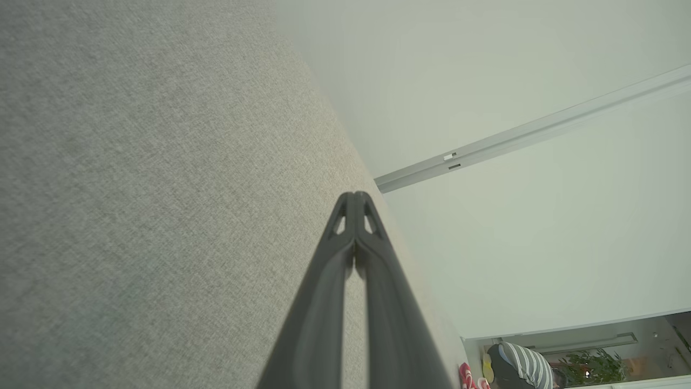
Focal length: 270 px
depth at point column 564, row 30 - 49.2 cm.
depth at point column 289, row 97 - 27.9 cm.
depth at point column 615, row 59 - 49.9 cm.
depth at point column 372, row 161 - 76.3 cm.
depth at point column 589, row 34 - 48.6 cm.
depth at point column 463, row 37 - 53.6 cm.
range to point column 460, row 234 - 85.8 cm.
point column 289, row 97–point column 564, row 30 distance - 57.1 cm.
